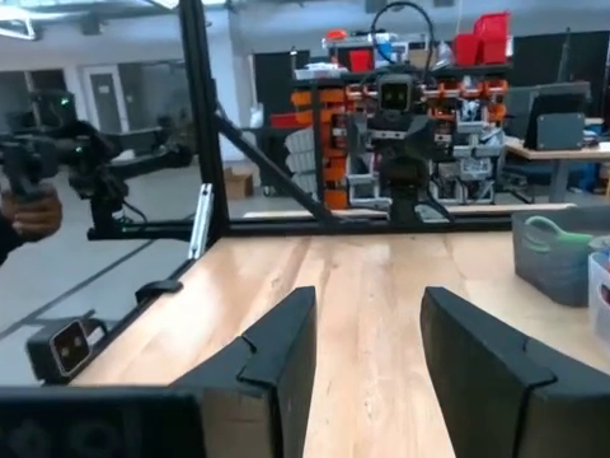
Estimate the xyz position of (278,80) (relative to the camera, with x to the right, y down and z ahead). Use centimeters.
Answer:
(-22.8, -131.9, 370.4)

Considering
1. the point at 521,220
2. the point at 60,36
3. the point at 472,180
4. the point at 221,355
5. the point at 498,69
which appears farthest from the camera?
the point at 60,36

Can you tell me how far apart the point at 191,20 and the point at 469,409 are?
763 mm

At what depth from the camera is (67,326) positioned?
411 mm

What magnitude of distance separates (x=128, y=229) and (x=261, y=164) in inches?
11.41

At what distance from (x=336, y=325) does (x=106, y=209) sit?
22.32 inches

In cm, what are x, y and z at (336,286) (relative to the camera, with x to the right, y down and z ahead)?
(4.1, 7.4, 53.2)

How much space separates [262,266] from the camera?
0.607 meters

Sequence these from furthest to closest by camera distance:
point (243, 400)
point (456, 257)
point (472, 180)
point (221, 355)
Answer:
point (472, 180), point (456, 257), point (221, 355), point (243, 400)

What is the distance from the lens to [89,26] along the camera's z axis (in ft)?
13.487

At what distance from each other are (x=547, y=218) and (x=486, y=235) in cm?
14.4

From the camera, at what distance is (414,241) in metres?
0.676

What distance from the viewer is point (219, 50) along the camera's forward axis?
3907mm

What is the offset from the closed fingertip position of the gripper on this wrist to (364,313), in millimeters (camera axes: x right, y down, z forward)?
(50, 77, 358)

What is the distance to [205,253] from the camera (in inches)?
26.12

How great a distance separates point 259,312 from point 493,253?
36.6 cm

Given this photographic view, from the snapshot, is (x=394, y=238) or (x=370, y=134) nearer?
(x=370, y=134)

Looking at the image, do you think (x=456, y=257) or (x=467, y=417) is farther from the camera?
(x=456, y=257)

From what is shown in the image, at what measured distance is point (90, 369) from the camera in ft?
1.291

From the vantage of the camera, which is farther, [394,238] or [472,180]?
[472,180]

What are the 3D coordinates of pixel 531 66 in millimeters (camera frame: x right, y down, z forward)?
(1905, -1362, 3347)

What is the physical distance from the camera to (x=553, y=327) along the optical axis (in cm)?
41.9

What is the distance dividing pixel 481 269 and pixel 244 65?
3.834 metres

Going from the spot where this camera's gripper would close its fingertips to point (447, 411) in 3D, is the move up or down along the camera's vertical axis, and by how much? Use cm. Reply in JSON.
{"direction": "down", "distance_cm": 1.9}

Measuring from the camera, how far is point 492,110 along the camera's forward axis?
2027 mm

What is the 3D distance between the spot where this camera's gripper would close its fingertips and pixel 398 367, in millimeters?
294

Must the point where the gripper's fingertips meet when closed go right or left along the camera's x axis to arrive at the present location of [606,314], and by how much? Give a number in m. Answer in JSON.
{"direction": "right", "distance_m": 0.262}
